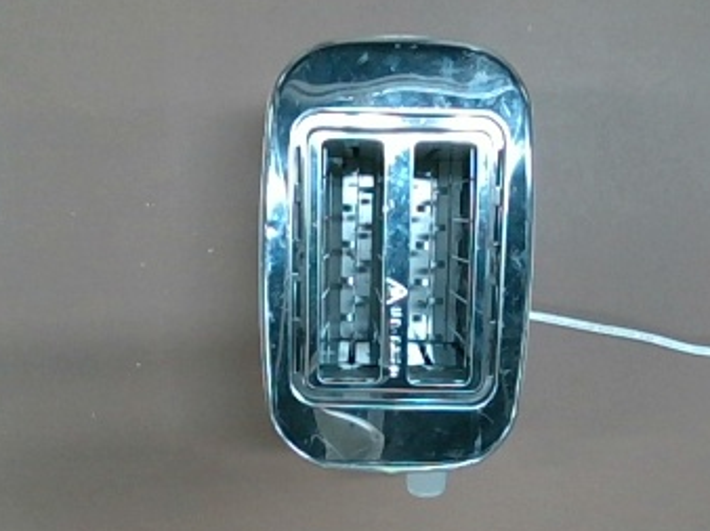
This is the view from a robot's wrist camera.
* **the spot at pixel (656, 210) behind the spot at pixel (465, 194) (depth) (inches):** 7
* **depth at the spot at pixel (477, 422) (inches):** 18
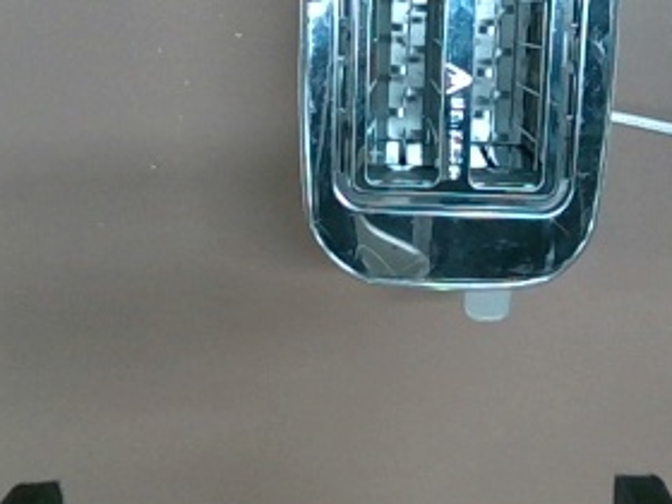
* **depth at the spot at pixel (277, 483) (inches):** 28
